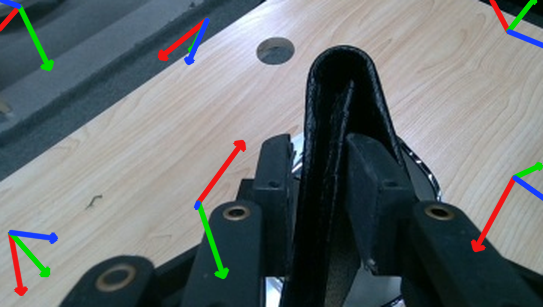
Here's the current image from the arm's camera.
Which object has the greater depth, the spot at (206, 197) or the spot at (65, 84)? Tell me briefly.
the spot at (65, 84)
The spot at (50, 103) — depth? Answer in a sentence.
That's 1234 mm.
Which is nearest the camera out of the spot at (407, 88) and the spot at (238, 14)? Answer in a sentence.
The spot at (407, 88) is in front.
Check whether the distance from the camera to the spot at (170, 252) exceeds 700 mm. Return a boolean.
false
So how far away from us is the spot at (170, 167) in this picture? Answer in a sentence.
The camera is 354 mm from the spot at (170, 167).
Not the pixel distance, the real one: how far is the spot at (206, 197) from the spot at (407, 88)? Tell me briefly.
Straight line: 254 mm.
